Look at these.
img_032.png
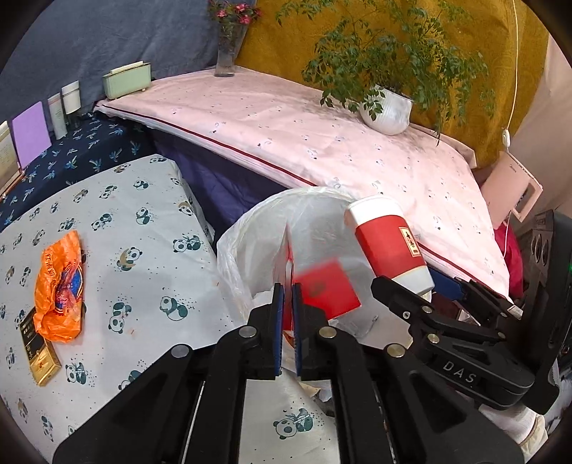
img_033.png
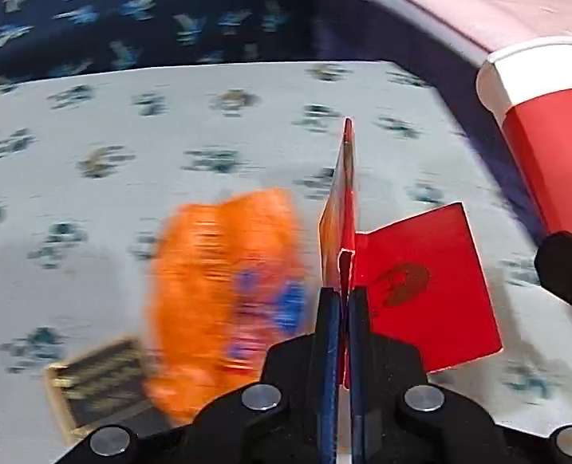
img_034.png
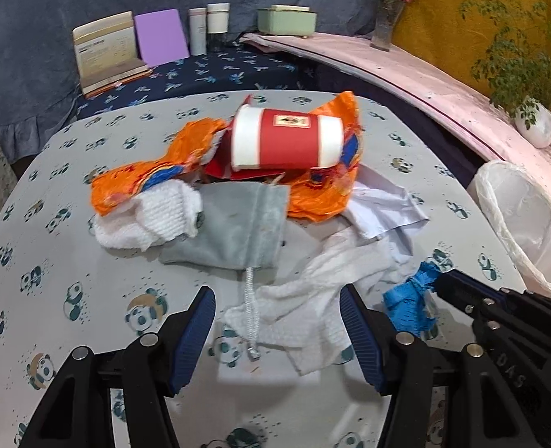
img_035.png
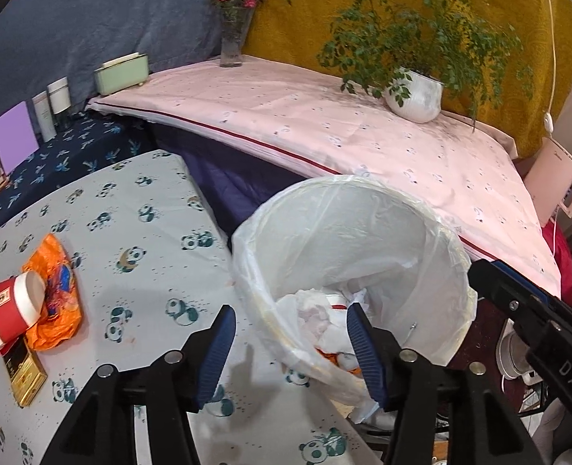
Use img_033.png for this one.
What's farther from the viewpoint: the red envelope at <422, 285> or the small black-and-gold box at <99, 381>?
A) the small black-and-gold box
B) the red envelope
A
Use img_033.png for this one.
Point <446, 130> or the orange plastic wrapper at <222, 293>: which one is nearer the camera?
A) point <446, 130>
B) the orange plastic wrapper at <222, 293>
B
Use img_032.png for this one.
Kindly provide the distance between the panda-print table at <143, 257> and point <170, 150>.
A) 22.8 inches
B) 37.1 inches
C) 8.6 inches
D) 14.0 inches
A
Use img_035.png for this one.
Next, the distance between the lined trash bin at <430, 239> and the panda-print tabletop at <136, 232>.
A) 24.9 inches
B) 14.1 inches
B
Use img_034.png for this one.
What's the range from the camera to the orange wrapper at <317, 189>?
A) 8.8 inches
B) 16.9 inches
A
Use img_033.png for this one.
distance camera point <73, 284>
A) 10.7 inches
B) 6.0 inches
A
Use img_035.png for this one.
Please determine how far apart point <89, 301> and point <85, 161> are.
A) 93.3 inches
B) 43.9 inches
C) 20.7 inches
C
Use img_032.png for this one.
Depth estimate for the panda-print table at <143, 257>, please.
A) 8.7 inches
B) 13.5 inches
A
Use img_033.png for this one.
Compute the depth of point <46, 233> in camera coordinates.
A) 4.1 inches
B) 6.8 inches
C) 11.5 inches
C
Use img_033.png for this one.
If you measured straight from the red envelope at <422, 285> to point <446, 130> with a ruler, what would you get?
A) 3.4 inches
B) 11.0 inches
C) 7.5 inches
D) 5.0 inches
B
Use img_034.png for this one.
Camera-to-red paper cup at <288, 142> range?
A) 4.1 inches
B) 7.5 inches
B
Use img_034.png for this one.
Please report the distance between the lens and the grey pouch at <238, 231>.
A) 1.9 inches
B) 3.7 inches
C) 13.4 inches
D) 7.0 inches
D
